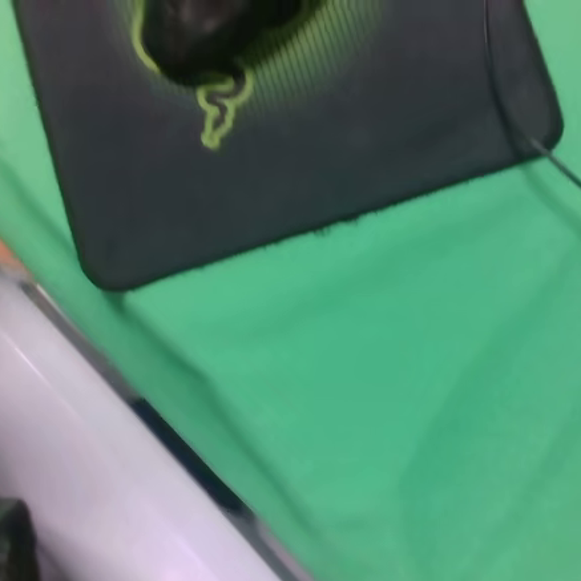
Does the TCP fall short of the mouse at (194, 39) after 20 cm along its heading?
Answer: yep
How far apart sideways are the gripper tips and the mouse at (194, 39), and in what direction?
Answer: 60 mm to the left
